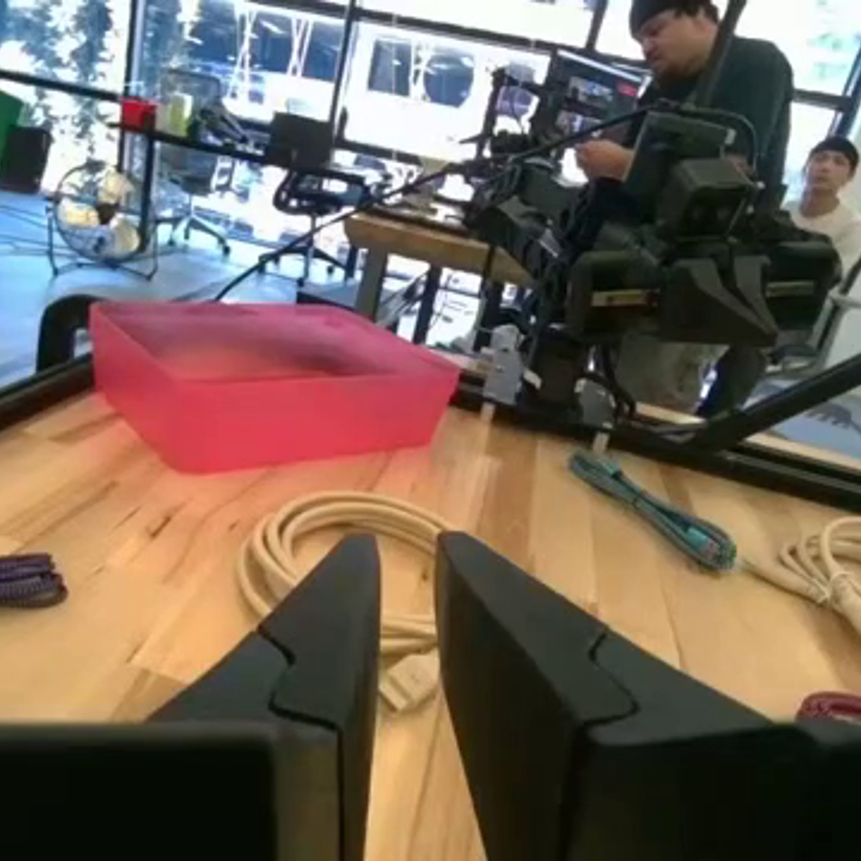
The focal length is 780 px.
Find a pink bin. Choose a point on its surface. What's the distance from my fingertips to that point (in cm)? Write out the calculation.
Where the fingertips would meet: at (411, 574), depth ~ 11.0 cm
Pink bin: at (247, 383), depth ~ 49.3 cm
Forward = object depth - fingertip depth = 49.3 - 11.0 = 38.3 cm
Right of the fingertips ~ -6.9 cm
Down from the fingertips ~ -5.4 cm
Distance = sqrt(forward**2 + right**2 + down**2) = sqrt(38.3**2 + (-6.9)**2 + (-5.4)**2) = 39.3 cm
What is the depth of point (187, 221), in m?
4.868
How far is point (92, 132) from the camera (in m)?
4.660
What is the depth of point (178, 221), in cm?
475.1
